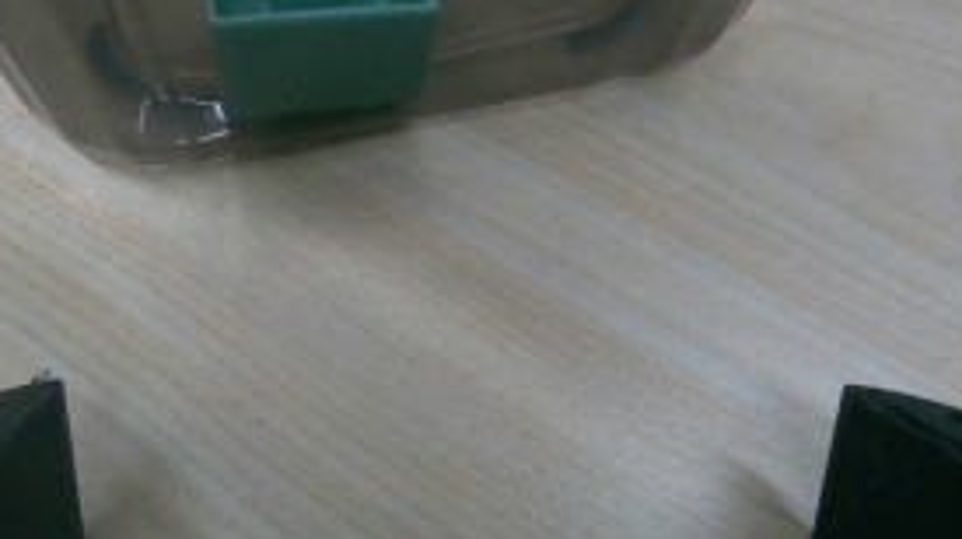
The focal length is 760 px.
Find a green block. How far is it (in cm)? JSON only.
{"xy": [323, 1], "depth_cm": 10.8}
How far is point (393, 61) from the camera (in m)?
0.112
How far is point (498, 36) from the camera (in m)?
0.137
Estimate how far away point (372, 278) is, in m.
0.115
